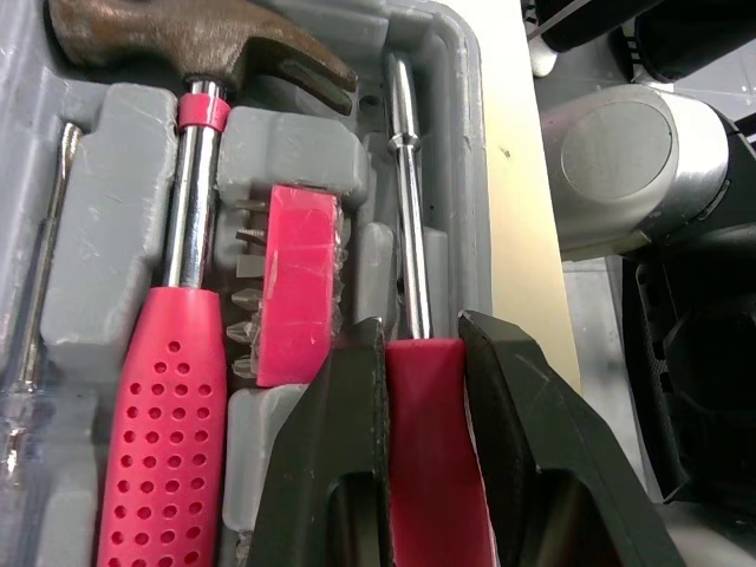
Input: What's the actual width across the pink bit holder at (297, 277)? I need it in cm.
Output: 1.6 centimeters.
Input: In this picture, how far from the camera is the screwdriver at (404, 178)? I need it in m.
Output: 0.116 meters.
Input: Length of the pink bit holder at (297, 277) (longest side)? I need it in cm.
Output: 4.5 centimeters.
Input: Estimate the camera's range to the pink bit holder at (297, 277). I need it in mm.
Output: 104 millimeters.
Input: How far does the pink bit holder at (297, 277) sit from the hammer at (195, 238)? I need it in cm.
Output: 2.4 centimeters.
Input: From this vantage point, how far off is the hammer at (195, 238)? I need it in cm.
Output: 10.4 centimeters.
